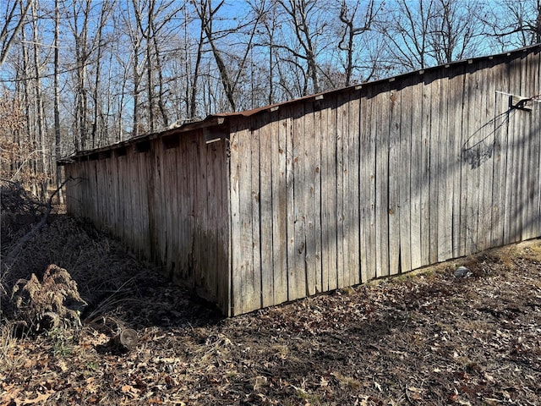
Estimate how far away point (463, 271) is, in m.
6.580
